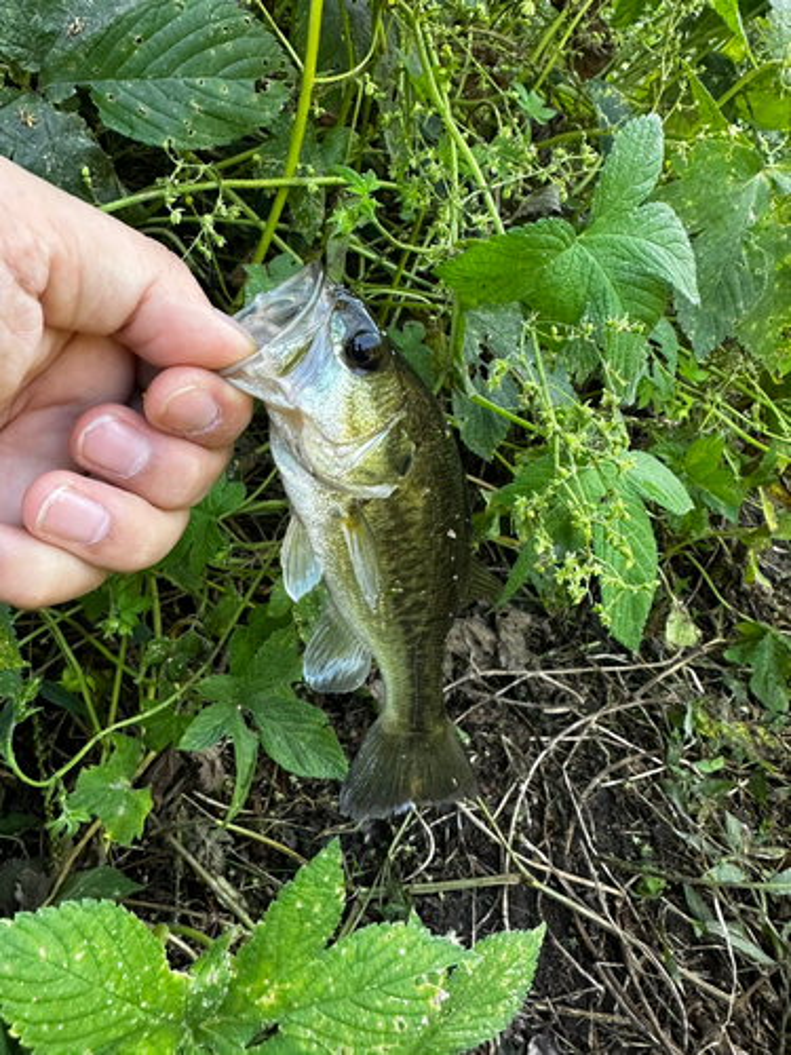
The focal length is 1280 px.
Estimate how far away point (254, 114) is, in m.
0.339
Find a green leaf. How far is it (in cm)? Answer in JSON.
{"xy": [591, 256], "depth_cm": 31.7}
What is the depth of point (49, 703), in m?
0.424
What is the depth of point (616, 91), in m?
0.433
